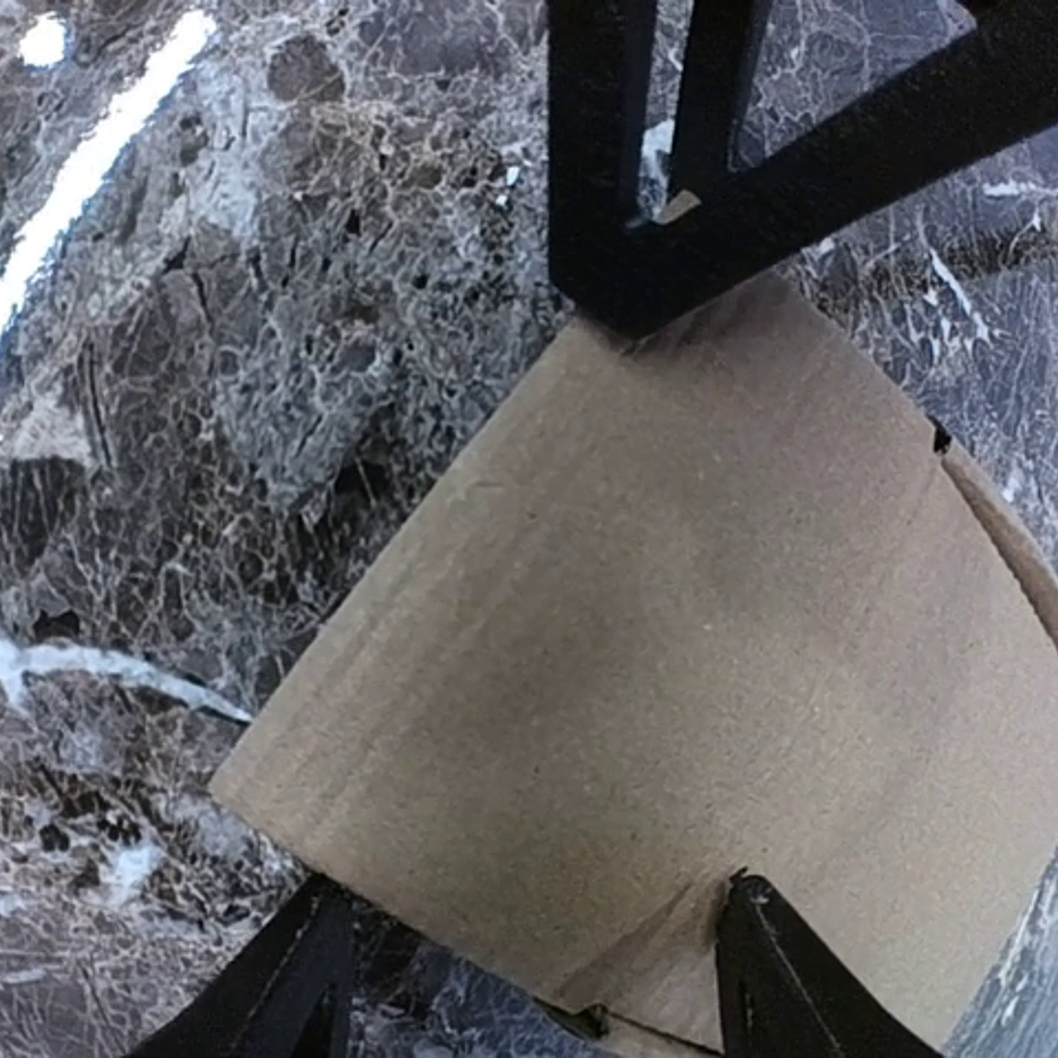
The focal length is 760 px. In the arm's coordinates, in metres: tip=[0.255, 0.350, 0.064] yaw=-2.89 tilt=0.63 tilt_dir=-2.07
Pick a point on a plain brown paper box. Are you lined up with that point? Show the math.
Plain brown paper box: pixel (702, 629)
Where the gripper would land if it went straight down: (540, 913)
Gap right in the image ≈ 0.020 m
Gap up in the image ≈ 0.039 m
Image right, in the arm's axes = (cos(yaw), sin(yaw)) = (cos(-2.89), sin(-2.89)) = (-0.969, -0.249)
Image up, in the arm's axes = (-sin(yaw), cos(yaw)) = (0.249, -0.969)
Move = gap right × image right + gap up × image up = 0.020 × (-0.969, -0.249) + 0.039 × (0.249, -0.969) = (-0.010, -0.043) m
Target = tip + move = (0.255, 0.350) + (-0.010, -0.043) = (0.245, 0.307) m
Distance to move = √((-0.010)² + (-0.043)²) = 0.044 m
Lined up (within 0.02 m)? 0.044 ≥ 0.02, so no
